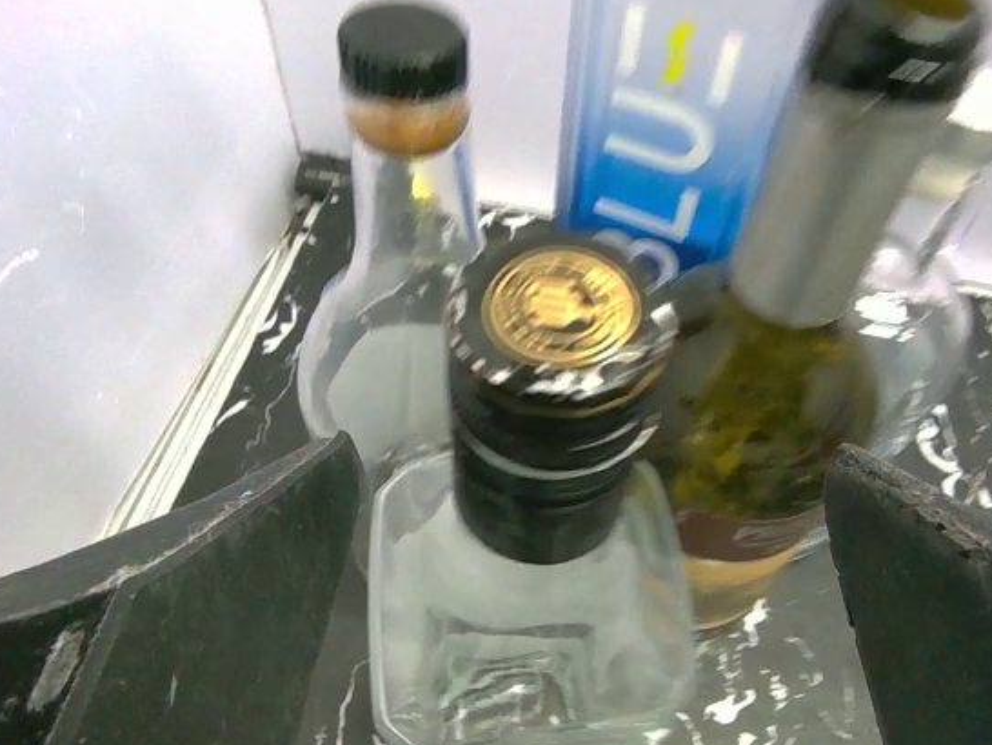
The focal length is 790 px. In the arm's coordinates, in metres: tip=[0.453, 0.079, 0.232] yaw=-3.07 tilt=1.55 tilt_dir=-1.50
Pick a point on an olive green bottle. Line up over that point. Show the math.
Olive green bottle: at (769, 397)
Where the gripper would land: (585, 460)
Error right in the image ≈ 0.045 m
Error up in the image ≈ 0.032 m
Image right, in the arm's axes = (cos(yaw), sin(yaw)) = (cos(-3.07), sin(-3.07)) = (-0.997, -0.072)
Image up, in the arm's axes = (-sin(yaw), cos(yaw)) = (0.072, -0.997)
Move = error right · image right + error up · image up = 0.045 · (-0.997, -0.072) + 0.032 · (0.072, -0.997) = (-0.043, -0.035) m
Goal = tip + move = (0.453, 0.079) + (-0.043, -0.035) = (0.410, 0.044) m
Distance to move = √((-0.043)² + (-0.035)²) = 0.055 m
Lined up already (within 0.02 m)? 0.055 ≥ 0.02, so no
